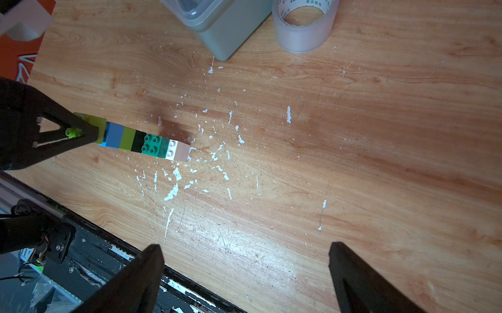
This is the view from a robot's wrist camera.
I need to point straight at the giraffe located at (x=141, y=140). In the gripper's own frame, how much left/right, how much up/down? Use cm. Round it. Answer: Left 17 centimeters and down 2 centimeters
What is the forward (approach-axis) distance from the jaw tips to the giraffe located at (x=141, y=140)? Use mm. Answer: About 191 millimeters
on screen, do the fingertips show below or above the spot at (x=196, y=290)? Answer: Above
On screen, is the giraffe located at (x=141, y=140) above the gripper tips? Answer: Yes
